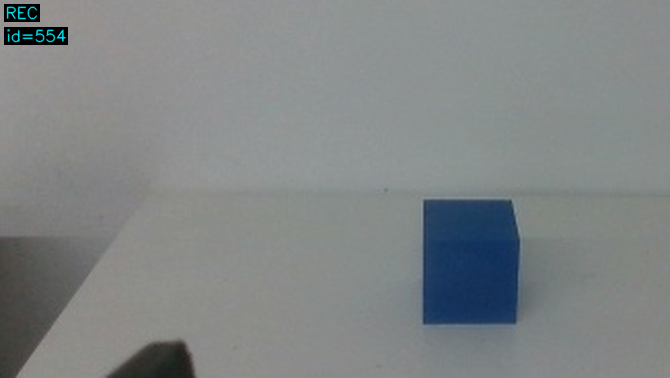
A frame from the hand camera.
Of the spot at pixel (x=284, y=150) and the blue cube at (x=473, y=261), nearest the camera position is the blue cube at (x=473, y=261).
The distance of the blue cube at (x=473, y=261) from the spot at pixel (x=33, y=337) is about 41 centimetres.
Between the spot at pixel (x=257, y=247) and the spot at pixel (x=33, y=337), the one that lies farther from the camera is the spot at pixel (x=33, y=337).
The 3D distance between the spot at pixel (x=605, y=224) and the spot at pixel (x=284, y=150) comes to 23 centimetres.
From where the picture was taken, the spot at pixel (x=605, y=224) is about 59 centimetres away.
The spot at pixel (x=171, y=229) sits 63 centimetres from the camera.
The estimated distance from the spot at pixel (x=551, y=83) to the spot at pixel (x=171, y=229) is 27 centimetres.
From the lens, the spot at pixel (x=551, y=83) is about 61 centimetres away.
